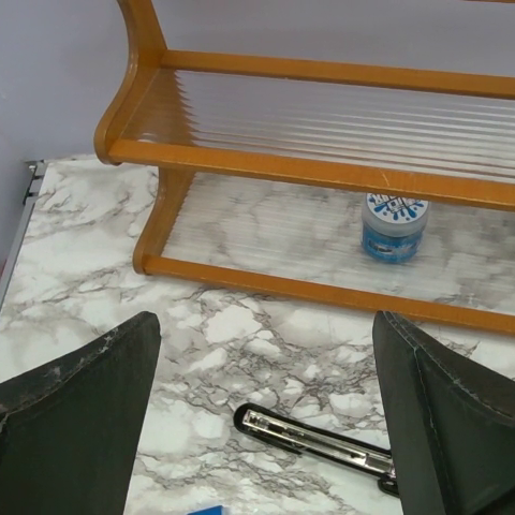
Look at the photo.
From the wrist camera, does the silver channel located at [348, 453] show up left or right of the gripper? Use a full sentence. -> Measured against the claw, the silver channel located at [348, 453] lies right.
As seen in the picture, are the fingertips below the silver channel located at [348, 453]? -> No.
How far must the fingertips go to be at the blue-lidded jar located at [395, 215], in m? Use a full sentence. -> The distance separating the blue-lidded jar located at [395, 215] from the fingertips is 0.314 m.
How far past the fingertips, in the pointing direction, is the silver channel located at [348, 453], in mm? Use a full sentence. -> The silver channel located at [348, 453] lies ahead of the gripper tips, along the gripper axis, by 47 mm.
